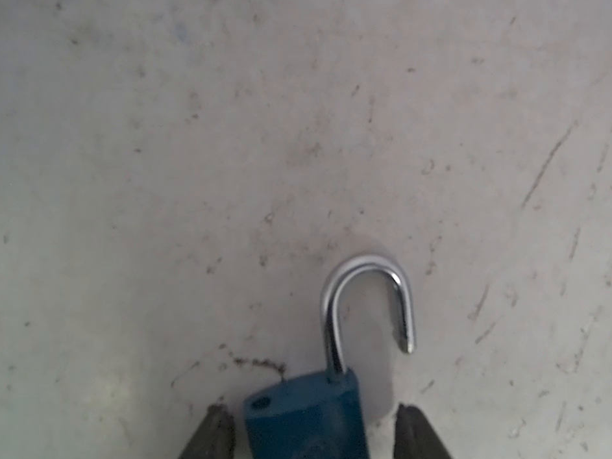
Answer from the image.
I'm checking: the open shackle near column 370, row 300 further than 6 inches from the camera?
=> no
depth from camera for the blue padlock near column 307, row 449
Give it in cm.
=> Relative to the camera, the blue padlock near column 307, row 449 sits at a depth of 9.5 centimeters.
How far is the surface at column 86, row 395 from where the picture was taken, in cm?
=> Measured from the camera, the surface at column 86, row 395 is 9.8 centimeters away.
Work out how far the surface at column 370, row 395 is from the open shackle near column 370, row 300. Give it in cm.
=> The estimated distance from the open shackle near column 370, row 300 to the surface at column 370, row 395 is 2.2 centimeters.
